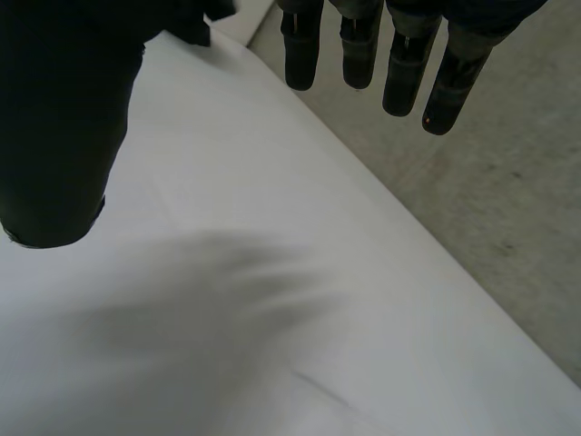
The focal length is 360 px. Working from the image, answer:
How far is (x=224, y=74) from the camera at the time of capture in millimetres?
565

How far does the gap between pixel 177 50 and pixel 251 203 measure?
0.32 m

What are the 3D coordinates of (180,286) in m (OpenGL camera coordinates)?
(-0.057, -0.038, -0.189)

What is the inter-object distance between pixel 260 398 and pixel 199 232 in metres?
0.11

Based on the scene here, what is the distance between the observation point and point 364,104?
0.75 metres

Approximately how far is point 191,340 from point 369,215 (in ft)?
1.16

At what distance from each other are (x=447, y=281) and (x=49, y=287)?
47.4 cm

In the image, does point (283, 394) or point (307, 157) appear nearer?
point (283, 394)

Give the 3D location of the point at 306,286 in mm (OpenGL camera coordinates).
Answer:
(14, -52, -262)

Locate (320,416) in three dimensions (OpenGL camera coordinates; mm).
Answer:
(17, -103, -182)

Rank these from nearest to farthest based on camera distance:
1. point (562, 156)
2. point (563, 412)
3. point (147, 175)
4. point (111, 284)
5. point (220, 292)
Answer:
point (111, 284) → point (220, 292) → point (147, 175) → point (563, 412) → point (562, 156)

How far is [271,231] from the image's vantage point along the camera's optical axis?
290mm

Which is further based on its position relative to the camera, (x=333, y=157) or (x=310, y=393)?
(x=333, y=157)

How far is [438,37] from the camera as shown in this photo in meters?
0.65

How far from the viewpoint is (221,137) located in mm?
369

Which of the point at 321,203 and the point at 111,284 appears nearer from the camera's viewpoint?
the point at 111,284

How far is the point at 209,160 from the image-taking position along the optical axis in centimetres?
31.5

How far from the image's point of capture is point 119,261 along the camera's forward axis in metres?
0.18

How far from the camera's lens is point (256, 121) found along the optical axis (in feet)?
1.58

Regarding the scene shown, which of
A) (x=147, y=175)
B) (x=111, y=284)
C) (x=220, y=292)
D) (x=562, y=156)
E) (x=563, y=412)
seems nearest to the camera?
(x=111, y=284)

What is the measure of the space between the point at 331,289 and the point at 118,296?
0.539 feet

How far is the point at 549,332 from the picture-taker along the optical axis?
54.3cm

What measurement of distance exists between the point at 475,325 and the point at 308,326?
29.4 cm
